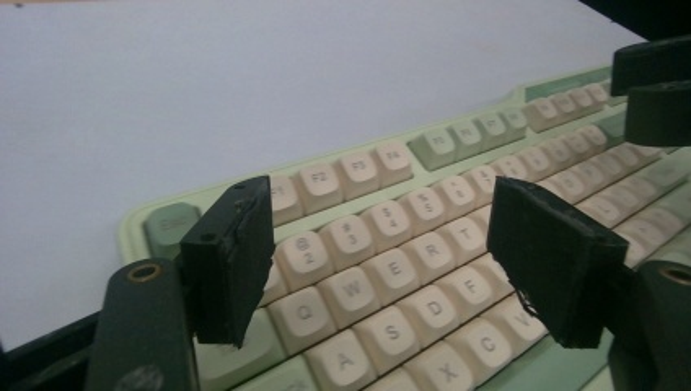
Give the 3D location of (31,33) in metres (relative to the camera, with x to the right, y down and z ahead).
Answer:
(-0.209, -0.108, 0.234)

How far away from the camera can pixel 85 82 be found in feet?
0.701

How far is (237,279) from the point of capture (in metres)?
0.072

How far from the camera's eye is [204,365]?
0.325ft

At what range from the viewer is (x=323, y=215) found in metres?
0.144

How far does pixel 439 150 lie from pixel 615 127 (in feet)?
0.430

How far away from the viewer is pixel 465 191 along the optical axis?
6.28 inches

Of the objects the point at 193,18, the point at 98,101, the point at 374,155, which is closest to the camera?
the point at 374,155

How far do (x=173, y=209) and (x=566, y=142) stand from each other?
0.658 ft

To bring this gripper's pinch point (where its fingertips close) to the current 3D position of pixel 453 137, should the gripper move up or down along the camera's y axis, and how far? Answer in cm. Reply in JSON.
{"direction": "up", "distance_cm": 3.2}

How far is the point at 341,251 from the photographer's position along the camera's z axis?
130mm

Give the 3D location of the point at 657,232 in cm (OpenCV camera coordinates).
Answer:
(15.2, 1.8, 17.1)

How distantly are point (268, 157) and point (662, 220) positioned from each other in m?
0.208

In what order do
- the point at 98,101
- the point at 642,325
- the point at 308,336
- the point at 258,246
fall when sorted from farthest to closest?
1. the point at 98,101
2. the point at 308,336
3. the point at 258,246
4. the point at 642,325

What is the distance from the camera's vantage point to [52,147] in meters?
0.179

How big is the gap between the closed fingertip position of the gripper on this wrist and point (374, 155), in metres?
0.053

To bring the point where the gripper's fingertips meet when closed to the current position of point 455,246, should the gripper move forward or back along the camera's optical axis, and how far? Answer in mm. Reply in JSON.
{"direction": "forward", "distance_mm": 33}

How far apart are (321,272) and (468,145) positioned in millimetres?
102

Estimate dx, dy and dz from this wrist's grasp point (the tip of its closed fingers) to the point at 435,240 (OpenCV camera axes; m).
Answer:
(0.027, 0.016, 0.032)

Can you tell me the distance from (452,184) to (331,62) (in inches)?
6.34

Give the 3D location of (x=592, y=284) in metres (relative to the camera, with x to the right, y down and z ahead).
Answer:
(0.047, 0.017, 0.067)

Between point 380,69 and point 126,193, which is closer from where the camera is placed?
point 126,193

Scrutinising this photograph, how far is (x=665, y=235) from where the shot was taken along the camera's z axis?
0.172 meters

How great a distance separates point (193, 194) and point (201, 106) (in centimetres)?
10.7

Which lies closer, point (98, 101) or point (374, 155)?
point (374, 155)

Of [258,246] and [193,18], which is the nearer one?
[258,246]

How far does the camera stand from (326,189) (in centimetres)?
14.3
